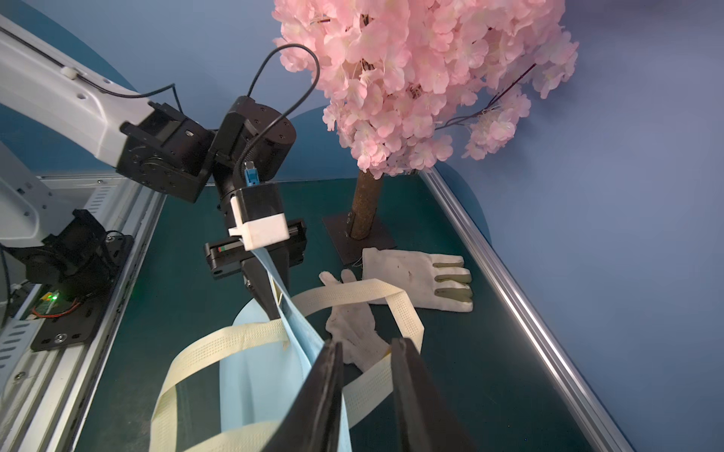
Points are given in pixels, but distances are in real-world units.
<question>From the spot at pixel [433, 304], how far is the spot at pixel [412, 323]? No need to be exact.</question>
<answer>The real-world distance between the spot at pixel [433, 304] and the spot at pixel [412, 323] is approximately 0.28 m.</answer>
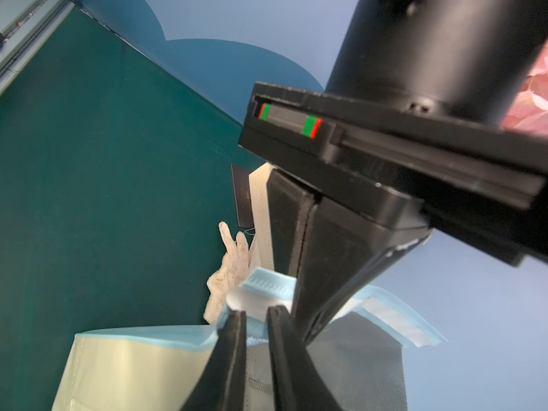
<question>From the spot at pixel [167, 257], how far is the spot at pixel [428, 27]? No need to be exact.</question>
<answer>The real-world distance between the spot at pixel [167, 257] and the spot at pixel [428, 27] is approximately 0.38 m.</answer>
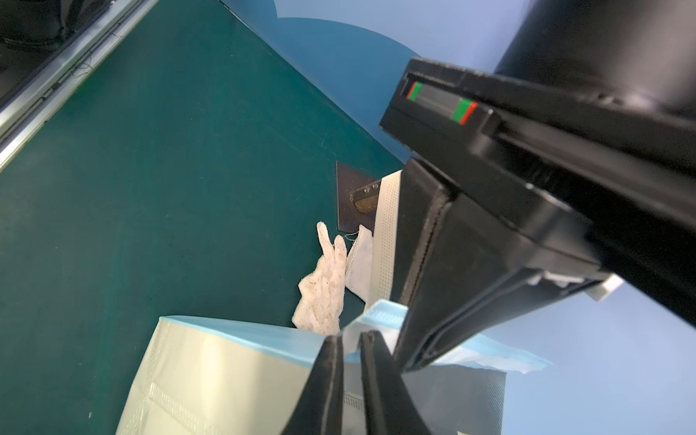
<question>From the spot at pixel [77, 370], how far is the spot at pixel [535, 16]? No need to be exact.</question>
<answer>The real-world distance between the spot at pixel [77, 370] and the spot at pixel [535, 16] is approximately 0.38 m.</answer>
